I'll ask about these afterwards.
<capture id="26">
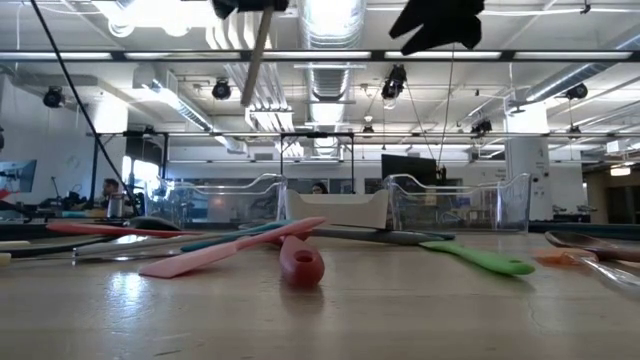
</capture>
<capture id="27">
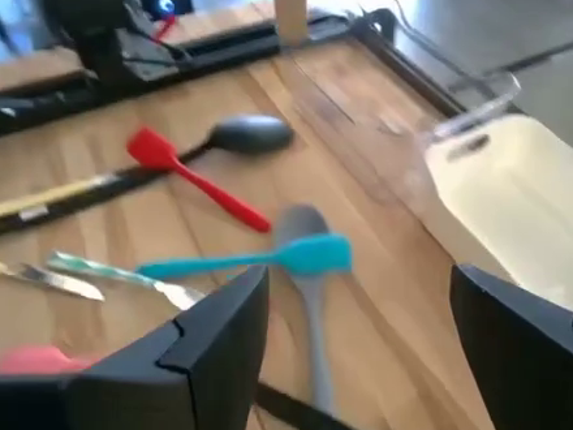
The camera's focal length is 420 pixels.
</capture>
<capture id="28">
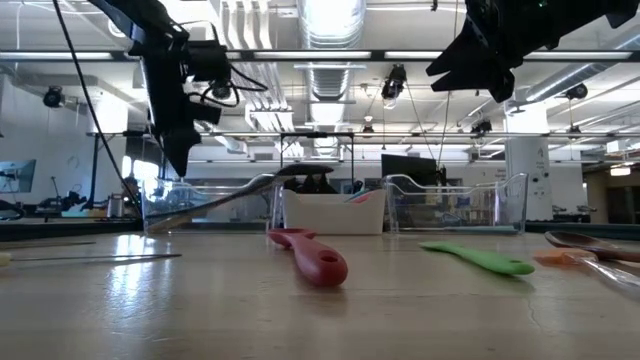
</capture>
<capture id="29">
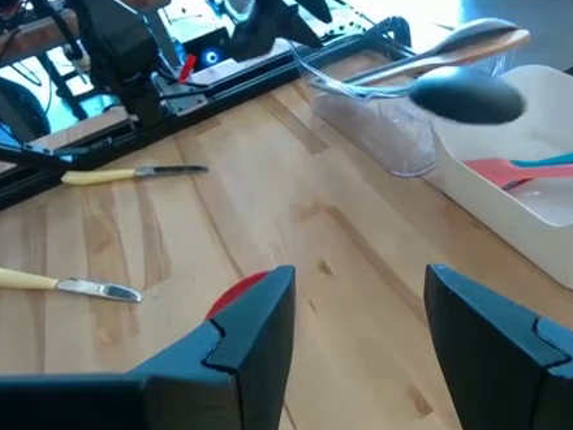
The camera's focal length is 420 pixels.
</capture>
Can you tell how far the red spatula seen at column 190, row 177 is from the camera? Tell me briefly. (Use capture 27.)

Close to 0.478 meters.

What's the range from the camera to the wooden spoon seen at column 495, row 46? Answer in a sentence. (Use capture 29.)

It's 0.361 meters away.

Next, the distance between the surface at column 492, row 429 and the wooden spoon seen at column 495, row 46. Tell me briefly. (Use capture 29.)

Close to 0.378 meters.

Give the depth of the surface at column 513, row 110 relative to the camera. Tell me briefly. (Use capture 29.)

0.302 meters from the camera.

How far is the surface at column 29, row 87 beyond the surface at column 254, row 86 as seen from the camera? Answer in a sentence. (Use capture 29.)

Depth difference is 0.961 meters.

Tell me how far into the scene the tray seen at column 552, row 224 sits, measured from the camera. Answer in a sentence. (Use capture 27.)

The tray seen at column 552, row 224 sits about 0.410 meters away.

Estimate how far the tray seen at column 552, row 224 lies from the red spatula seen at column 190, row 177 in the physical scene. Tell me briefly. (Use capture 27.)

Close to 0.386 meters.

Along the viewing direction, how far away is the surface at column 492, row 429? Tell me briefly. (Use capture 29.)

0.071 meters from the camera.

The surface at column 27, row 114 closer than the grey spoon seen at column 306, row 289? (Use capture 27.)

No.

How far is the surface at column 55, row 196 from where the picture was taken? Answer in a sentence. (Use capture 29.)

It's 0.615 meters away.

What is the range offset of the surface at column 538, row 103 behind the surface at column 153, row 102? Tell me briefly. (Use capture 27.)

1.256 meters.

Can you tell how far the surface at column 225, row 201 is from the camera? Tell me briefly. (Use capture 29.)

0.500 meters, roughly.

